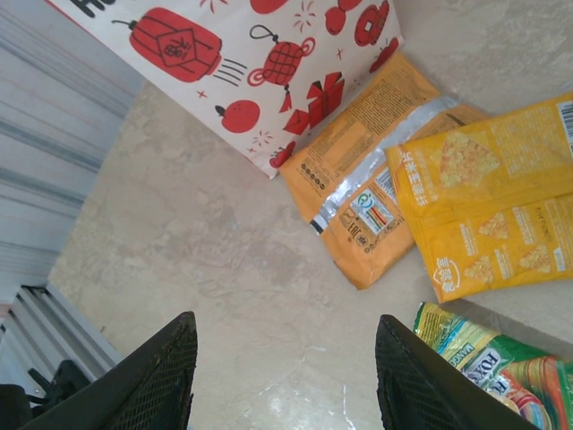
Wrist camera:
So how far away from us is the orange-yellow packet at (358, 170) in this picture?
324 mm

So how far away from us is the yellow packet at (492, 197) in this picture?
261 mm

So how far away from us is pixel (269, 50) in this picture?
276 mm

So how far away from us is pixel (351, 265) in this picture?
324 mm

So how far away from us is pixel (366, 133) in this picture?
323 mm

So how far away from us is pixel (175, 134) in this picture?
531 mm

